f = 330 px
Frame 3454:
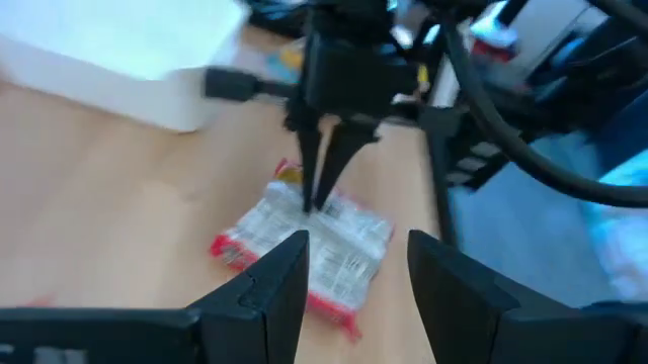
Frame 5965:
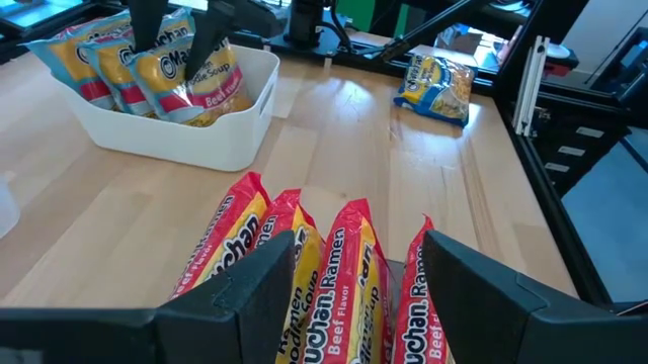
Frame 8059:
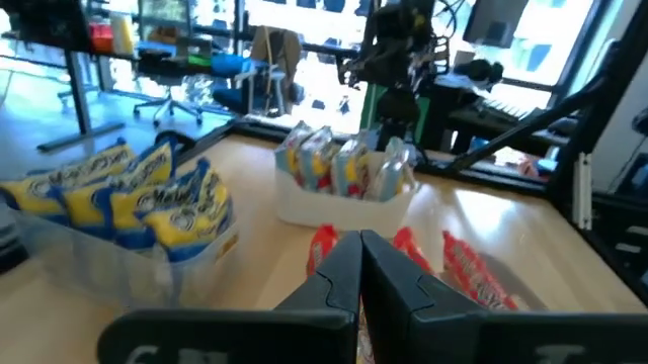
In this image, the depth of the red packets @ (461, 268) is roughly 27.1cm.
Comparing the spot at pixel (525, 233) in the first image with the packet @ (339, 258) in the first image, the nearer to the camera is the packet @ (339, 258) in the first image.
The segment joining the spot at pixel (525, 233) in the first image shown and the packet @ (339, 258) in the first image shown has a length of 172.9cm.
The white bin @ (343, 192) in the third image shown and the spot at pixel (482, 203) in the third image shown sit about 33.2cm from each other.
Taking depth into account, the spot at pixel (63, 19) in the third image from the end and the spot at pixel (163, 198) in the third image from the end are 23.4cm apart.
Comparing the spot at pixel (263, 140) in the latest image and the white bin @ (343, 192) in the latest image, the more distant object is the spot at pixel (263, 140) in the latest image.
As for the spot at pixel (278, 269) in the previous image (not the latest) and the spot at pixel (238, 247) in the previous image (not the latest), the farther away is the spot at pixel (238, 247) in the previous image (not the latest).
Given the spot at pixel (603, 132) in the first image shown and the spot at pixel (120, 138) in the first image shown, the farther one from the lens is the spot at pixel (603, 132) in the first image shown.
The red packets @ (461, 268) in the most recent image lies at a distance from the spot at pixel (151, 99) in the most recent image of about 384.4cm.
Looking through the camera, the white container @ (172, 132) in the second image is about 32.8cm away.
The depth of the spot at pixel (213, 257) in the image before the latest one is 17.6cm.
